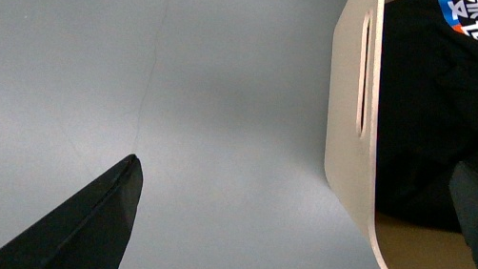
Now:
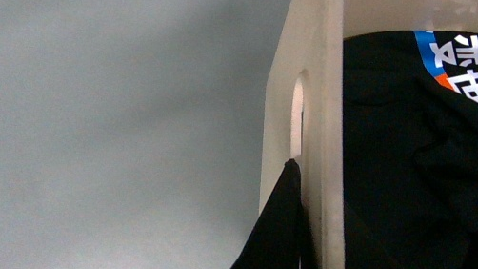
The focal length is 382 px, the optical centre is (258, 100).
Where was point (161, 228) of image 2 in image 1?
[228, 130]
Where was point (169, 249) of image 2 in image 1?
[234, 146]
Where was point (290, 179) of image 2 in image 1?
on the gripper
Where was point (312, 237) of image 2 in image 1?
on the gripper
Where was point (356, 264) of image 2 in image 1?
on the gripper
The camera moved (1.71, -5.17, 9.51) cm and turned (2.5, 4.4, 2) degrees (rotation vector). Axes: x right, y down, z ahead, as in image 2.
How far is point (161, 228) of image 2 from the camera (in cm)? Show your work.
Match in image 1: (228, 130)
Lens distortion: small
Corrected for the turn = (228, 130) rotated by (-2.5, -4.4, -2) degrees = (199, 149)
Disparity in y = 149 − 228 = -79 px
Pixels from centre = 149 − 100 = 49 px
Depth = (focal length × move down − pixels from centre × move ahead) ÷ disparity = (382 × (-5.17) − 49 × 9.51) ÷ (-79) = (-1974.94 − 465.99) ÷ (-79) = -2440.93 ÷ (-79) = 30.9 cm
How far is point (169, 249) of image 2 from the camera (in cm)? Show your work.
Match in image 1: (234, 146)
Lens distortion: small
Corrected for the turn = (234, 146) rotated by (-2.5, -4.4, -2) degrees = (206, 165)
Disparity in y = 165 − 249 = -84 px
Pixels from centre = 165 − 100 = 65 px
Depth = (focal length × move down − pixels from centre × move ahead) ÷ disparity = (382 × (-5.17) − 65 × 9.51) ÷ (-84) = (-1974.94 − 618.15) ÷ (-84) = -2593.09 ÷ (-84) = 30.9 cm
